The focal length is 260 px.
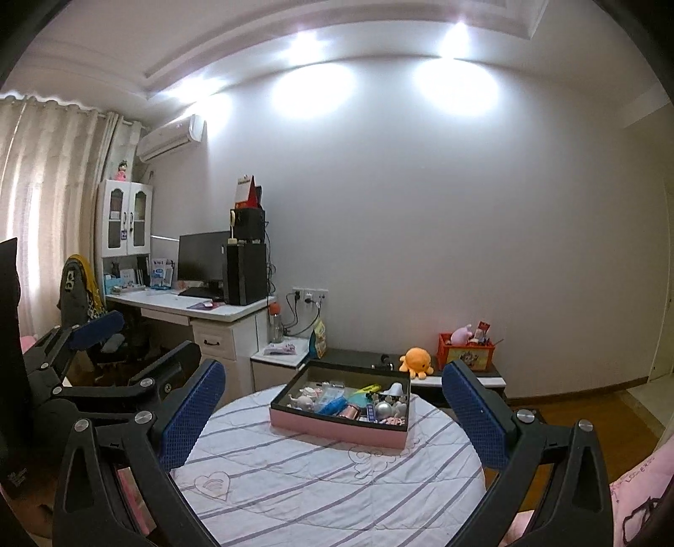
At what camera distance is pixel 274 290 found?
1769mm

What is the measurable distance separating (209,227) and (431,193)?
1633mm

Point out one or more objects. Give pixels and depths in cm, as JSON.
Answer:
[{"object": "silver ball", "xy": [383, 408], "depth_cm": 48.6}]

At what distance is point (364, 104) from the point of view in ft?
4.694

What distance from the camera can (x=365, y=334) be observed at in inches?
64.81

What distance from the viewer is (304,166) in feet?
5.246

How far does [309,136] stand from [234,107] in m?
0.829

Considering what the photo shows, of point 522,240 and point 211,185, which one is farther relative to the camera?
point 211,185

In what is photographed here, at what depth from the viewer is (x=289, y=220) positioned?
1.673m

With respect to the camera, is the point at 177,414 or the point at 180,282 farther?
the point at 180,282

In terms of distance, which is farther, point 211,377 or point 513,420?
point 211,377

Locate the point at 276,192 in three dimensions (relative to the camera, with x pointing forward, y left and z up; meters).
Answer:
(1.671, 0.376, 0.659)

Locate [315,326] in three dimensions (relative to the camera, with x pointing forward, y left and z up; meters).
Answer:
(1.546, 0.099, -0.225)

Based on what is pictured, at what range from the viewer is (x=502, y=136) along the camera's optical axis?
122.8 centimetres

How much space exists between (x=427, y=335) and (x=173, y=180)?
2.463 meters

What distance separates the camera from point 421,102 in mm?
1336

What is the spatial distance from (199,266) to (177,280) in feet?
1.559

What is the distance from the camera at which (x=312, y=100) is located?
1.511m
